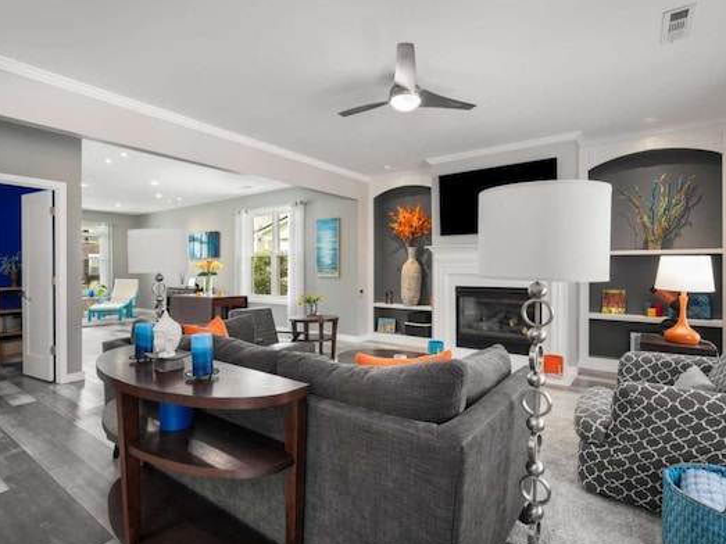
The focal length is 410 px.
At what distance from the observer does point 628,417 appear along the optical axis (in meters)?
2.09

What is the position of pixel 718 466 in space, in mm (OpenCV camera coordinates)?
(1539, 846, 1821)

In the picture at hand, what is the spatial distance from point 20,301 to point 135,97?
374 centimetres

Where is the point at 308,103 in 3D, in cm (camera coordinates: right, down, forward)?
(-50, -155, 372)

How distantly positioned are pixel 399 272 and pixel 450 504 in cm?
553

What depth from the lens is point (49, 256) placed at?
4.16 meters

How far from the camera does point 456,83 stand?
3.35 meters

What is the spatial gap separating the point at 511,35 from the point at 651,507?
2804 millimetres

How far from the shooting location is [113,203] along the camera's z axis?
9.22m

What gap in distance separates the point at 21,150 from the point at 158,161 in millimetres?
1981

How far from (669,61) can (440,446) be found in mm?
3396

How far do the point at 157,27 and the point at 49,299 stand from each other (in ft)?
10.4

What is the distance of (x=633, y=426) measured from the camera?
6.83 feet

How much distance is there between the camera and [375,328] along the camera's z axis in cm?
683

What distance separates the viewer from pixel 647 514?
2085 millimetres

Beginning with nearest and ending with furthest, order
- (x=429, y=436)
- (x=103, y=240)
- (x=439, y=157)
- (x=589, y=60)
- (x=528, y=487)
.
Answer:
1. (x=429, y=436)
2. (x=528, y=487)
3. (x=589, y=60)
4. (x=439, y=157)
5. (x=103, y=240)

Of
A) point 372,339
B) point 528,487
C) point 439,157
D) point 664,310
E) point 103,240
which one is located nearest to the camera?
point 528,487

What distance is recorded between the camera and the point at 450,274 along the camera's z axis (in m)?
5.44

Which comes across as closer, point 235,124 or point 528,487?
point 528,487

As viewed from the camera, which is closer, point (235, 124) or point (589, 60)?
point (589, 60)

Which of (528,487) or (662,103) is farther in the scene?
(662,103)

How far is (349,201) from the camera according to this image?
6.81 metres

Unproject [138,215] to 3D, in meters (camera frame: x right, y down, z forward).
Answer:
(-6.10, -1.52, 10.86)
